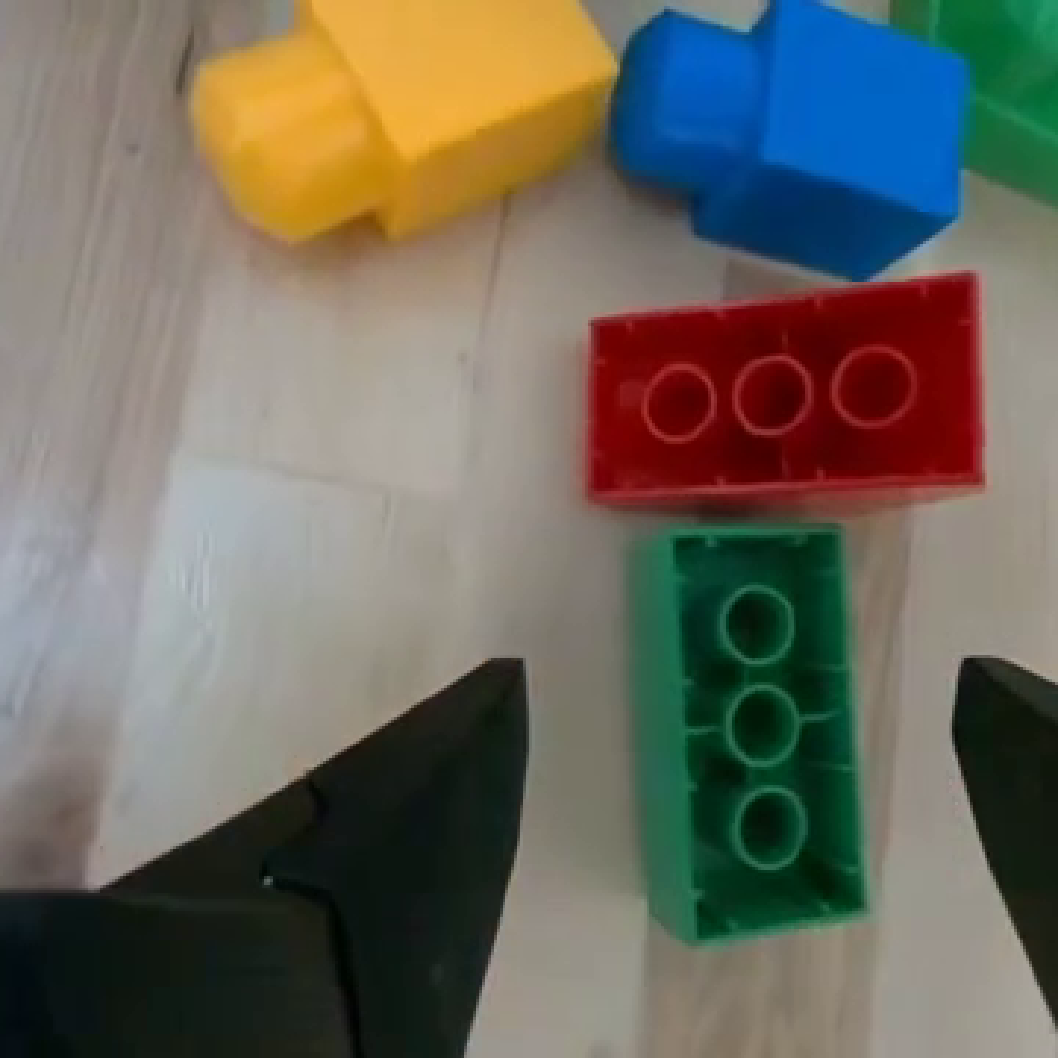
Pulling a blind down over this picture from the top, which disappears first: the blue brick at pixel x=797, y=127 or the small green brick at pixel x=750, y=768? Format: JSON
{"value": "the blue brick"}
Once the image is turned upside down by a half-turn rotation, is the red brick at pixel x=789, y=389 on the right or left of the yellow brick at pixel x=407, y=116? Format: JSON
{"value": "left"}
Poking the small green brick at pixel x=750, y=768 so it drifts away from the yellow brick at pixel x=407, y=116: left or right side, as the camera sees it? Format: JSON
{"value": "left"}
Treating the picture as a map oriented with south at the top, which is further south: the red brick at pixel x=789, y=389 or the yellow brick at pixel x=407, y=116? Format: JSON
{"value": "the yellow brick"}
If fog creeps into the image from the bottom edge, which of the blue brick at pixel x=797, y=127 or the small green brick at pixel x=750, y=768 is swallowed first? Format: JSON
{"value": "the small green brick"}
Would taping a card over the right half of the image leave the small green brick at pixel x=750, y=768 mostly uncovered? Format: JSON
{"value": "no"}
